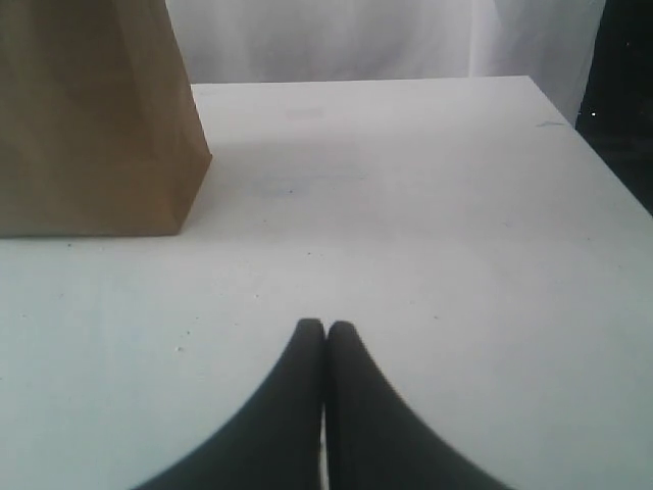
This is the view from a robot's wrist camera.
Query: I need the actual distance from the spot at (525, 36) to the spot at (64, 410), not the on-screen one.
Result: about 72.5 centimeters
Query: what is distance between the spot at (473, 279) and the spot at (152, 375)
Result: about 22.1 centimeters
Query: Which object lies further away from the lens, the spot at (327, 414) or the spot at (64, 410)?
Result: the spot at (64, 410)
